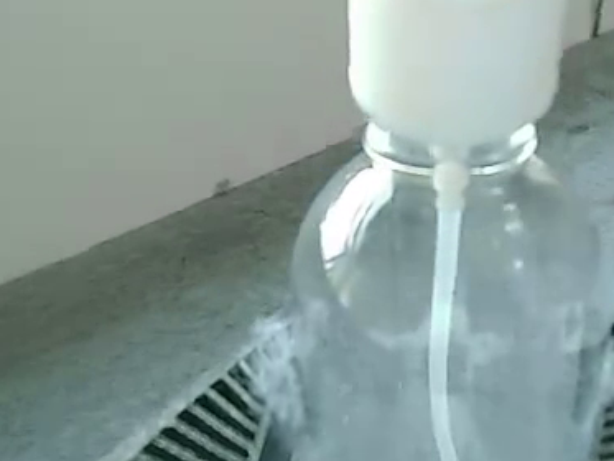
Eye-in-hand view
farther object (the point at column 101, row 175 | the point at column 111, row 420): point at column 101, row 175
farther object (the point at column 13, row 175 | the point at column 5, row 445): point at column 13, row 175
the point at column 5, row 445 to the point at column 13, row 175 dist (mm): 175
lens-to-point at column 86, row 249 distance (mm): 484
